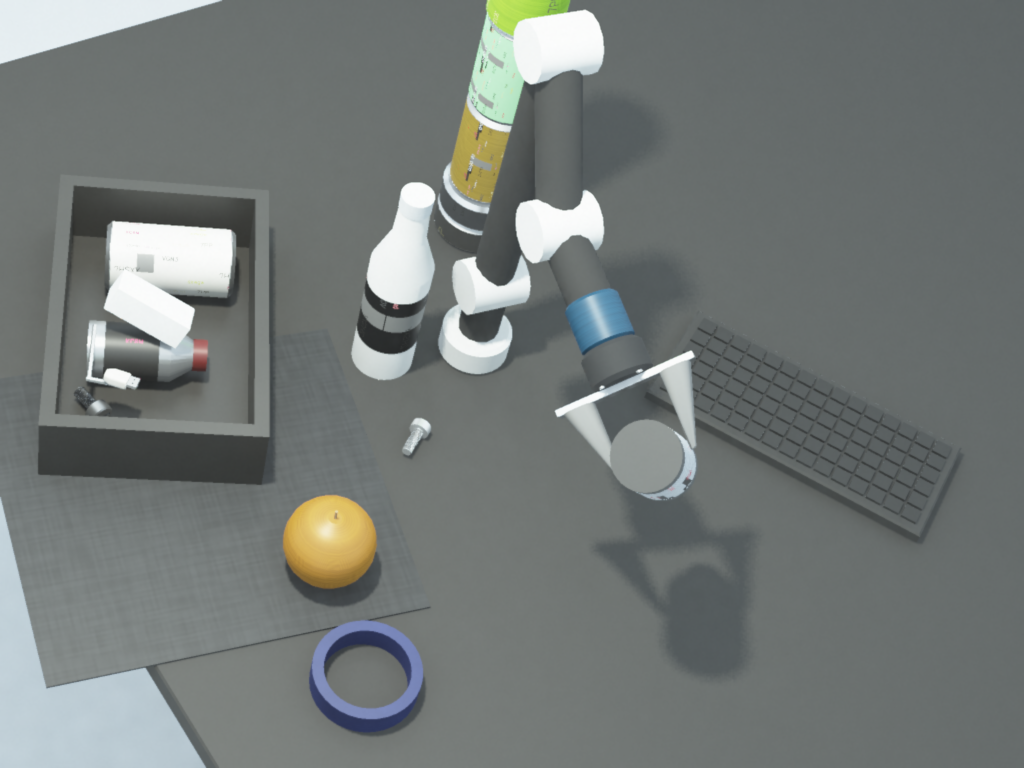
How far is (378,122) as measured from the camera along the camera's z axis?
2.10m

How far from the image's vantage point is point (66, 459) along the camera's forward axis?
1727 millimetres

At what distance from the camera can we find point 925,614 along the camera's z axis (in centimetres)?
184.0

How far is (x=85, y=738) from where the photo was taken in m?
2.38

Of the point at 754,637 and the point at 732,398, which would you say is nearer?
the point at 754,637

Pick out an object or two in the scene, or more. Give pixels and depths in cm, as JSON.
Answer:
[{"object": "bottle", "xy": [143, 353], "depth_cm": 178.6}]

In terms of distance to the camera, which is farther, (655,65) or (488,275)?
(655,65)

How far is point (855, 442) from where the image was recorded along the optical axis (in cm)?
193.4

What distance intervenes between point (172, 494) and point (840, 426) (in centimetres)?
66.5

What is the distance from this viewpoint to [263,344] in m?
1.79

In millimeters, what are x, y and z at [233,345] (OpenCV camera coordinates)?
(-269, -37, 1871)

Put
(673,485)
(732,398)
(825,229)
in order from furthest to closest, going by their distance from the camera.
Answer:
(825,229), (732,398), (673,485)

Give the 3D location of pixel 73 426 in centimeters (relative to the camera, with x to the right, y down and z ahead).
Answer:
(-38.2, 3.7, 169.1)

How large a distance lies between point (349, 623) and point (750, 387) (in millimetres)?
509

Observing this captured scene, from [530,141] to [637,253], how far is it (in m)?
0.40

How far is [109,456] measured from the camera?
68.07 inches

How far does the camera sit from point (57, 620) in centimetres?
165.7

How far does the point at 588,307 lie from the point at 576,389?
0.31 metres
